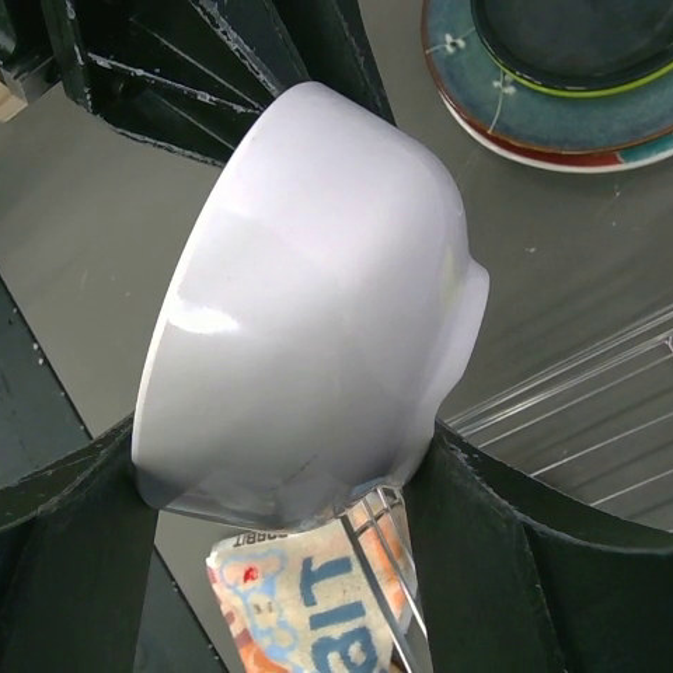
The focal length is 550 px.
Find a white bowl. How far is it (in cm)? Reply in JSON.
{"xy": [324, 304], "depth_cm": 9.1}
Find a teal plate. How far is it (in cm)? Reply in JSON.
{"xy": [533, 119], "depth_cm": 36.0}
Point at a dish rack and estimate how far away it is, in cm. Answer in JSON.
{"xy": [633, 426], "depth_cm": 35.3}
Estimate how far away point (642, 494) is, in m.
0.346
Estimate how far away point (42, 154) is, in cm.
53.2
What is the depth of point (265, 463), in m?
0.100
